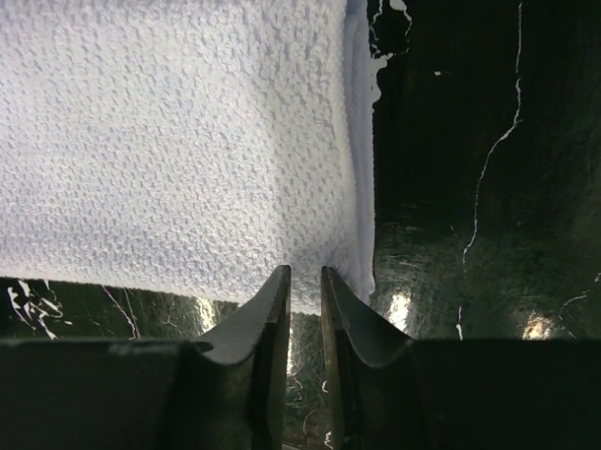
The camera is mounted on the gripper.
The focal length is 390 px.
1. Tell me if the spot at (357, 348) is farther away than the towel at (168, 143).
no
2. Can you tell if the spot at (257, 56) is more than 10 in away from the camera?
no
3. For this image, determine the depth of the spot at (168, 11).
12.4 cm
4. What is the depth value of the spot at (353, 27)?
11.2 cm
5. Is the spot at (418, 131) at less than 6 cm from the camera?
no
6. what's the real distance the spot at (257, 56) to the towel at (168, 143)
5.4 cm
